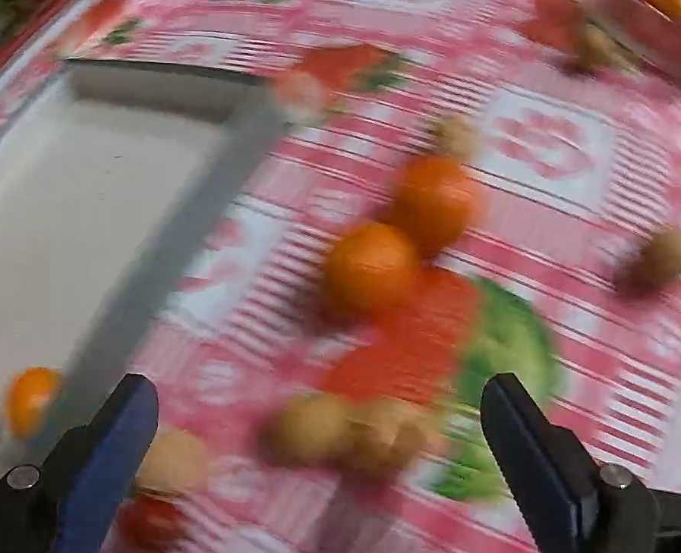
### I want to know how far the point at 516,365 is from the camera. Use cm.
16 cm

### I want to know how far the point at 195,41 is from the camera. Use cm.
32 cm

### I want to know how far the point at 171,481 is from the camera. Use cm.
15 cm

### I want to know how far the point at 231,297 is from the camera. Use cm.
20 cm

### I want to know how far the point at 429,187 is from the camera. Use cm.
17 cm

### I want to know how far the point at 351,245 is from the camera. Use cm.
16 cm

